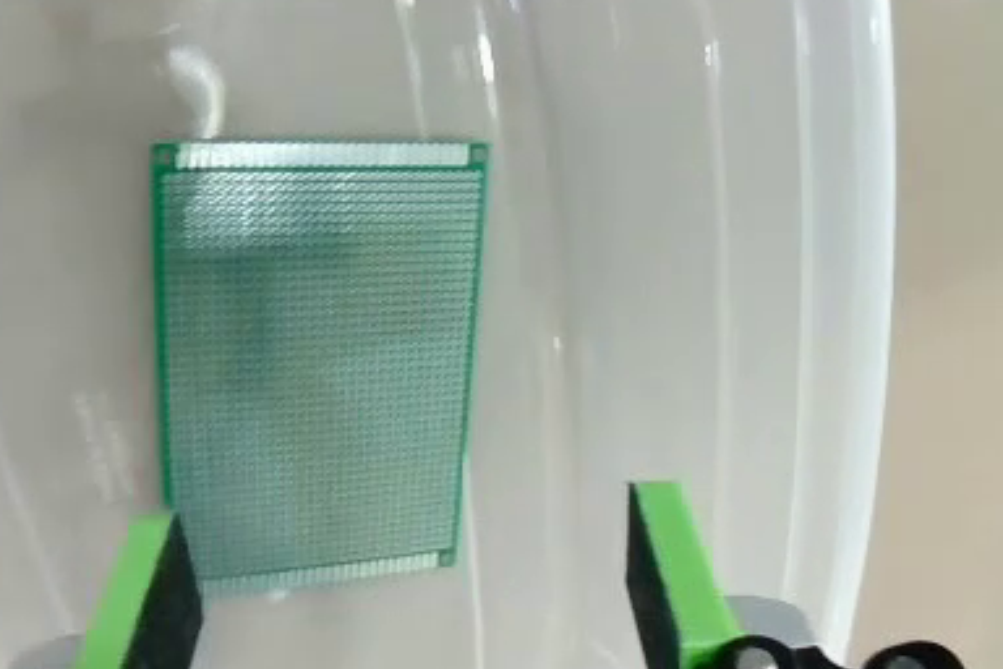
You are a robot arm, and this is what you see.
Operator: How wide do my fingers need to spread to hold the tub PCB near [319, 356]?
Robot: 81 mm
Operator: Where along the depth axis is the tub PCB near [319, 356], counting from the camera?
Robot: 233 mm
